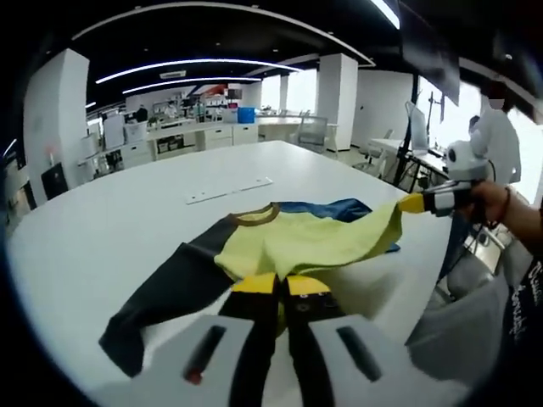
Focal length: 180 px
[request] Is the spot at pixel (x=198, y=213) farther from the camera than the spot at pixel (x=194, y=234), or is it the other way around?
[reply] The spot at pixel (x=198, y=213).
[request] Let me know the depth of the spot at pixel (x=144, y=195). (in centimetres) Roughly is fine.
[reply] Around 51 centimeters.
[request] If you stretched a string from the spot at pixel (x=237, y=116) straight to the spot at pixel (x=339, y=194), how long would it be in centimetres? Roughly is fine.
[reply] Around 255 centimeters.
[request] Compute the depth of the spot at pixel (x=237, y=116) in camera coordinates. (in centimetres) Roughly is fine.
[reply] Around 259 centimeters.
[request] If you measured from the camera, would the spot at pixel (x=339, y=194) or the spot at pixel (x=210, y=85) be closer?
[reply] The spot at pixel (x=339, y=194).
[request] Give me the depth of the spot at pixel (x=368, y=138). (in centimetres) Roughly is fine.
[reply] Around 464 centimeters.
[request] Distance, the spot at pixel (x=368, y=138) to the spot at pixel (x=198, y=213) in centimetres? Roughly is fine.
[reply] Around 541 centimeters.
